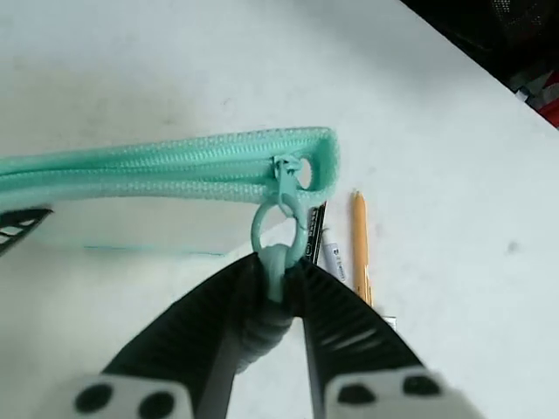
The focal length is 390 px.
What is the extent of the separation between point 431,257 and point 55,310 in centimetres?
31.7

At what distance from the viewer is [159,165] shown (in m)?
0.13

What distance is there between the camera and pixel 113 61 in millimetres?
341

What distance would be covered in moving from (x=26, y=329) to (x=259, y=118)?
0.25 metres

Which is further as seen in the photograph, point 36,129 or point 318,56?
point 318,56

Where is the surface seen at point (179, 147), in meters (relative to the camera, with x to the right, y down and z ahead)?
(-0.035, -0.020, 0.125)

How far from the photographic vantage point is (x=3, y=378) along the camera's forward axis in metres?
0.26

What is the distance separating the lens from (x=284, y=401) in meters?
0.31

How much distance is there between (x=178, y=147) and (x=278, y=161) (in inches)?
1.26

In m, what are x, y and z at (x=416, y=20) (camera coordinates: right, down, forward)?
(0.145, -0.214, 0.447)

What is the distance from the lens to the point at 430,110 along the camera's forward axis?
42.0 cm

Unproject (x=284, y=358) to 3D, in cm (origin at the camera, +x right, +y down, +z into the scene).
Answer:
(-0.3, 11.9, 31.5)

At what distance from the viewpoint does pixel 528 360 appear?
0.38 m

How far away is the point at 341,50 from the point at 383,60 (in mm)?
48

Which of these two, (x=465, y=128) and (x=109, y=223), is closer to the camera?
(x=109, y=223)

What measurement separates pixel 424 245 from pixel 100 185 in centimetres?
31.6

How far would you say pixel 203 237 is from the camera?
0.32 meters

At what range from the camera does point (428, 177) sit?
39.8 centimetres

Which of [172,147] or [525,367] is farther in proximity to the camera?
[525,367]

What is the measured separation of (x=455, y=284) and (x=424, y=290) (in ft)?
0.12

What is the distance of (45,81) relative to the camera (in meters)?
0.32

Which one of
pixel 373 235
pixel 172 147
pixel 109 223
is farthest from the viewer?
pixel 373 235

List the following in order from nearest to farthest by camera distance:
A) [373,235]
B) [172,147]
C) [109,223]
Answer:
1. [172,147]
2. [109,223]
3. [373,235]
